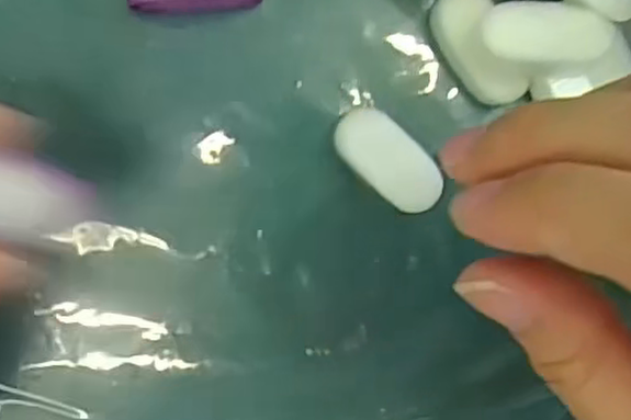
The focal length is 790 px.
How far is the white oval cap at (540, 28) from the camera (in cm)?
19.8
